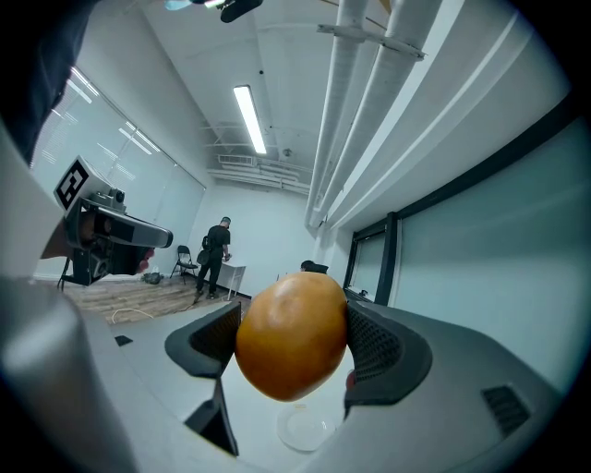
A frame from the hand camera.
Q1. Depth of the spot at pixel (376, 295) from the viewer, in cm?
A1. Depth: 110.4 centimetres.

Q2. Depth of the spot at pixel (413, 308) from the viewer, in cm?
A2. Depth: 73.4 centimetres.

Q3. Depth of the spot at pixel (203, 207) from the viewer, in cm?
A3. Depth: 325.4 centimetres.

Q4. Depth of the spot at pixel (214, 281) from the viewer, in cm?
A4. Depth: 237.2 centimetres.

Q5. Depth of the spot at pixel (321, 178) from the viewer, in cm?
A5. Depth: 134.8 centimetres.

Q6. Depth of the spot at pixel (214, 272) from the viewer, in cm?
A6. Depth: 236.1 centimetres.

